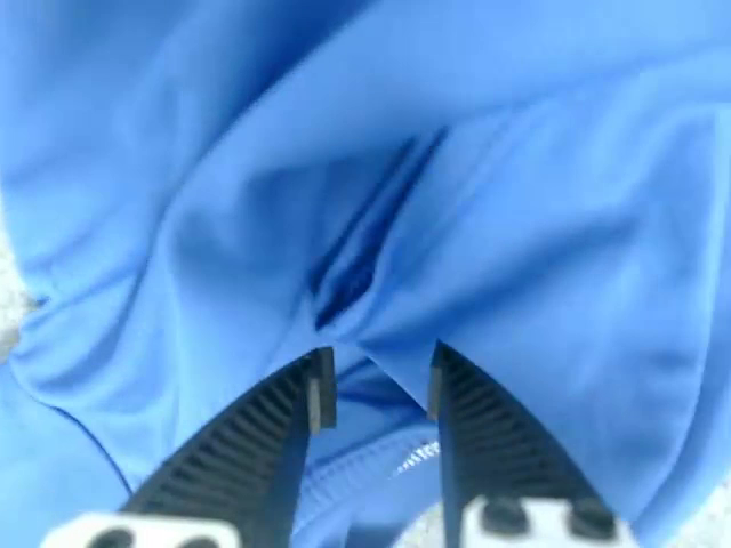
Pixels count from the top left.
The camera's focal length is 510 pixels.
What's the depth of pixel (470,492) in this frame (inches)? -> 3.3
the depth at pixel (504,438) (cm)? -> 9.5
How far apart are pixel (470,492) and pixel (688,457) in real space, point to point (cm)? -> 7.8
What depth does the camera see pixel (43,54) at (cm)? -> 11.4
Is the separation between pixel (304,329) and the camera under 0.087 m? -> no
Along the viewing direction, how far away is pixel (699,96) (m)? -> 0.114
